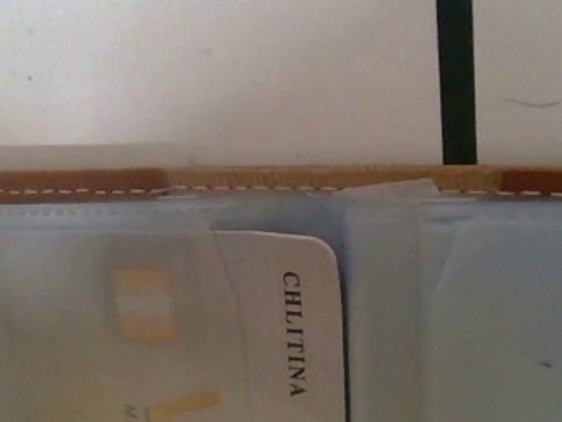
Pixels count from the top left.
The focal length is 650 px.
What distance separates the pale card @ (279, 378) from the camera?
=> That's 8.5 centimeters.
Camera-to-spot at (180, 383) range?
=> I'd estimate 9.0 centimeters.
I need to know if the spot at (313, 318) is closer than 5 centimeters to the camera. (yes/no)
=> No
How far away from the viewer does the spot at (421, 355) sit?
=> I'd estimate 7.9 centimeters.
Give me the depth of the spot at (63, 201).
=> Roughly 9.1 centimeters from the viewpoint.
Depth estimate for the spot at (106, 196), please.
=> 9.7 centimeters or so.
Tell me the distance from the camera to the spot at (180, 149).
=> 9.2 centimeters.
